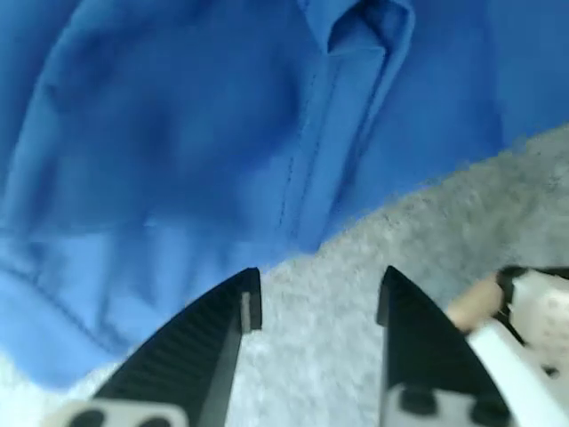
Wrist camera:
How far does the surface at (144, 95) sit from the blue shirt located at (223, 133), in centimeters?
2.7 cm
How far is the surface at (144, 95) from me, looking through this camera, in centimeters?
12.7 cm
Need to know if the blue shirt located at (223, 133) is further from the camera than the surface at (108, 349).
No
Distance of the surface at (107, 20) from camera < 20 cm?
Yes
